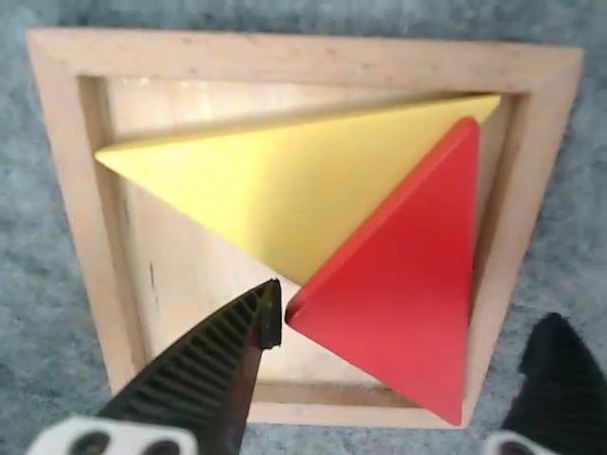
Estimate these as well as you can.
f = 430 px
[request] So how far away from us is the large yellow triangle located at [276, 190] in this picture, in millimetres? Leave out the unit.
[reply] 111
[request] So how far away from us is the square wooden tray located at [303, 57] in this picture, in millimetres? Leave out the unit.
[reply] 97
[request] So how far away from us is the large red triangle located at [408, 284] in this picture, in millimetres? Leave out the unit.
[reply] 114
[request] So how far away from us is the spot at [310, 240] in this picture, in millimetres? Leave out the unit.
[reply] 117
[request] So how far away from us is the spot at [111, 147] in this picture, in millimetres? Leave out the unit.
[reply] 112
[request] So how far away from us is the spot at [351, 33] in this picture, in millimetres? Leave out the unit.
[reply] 102
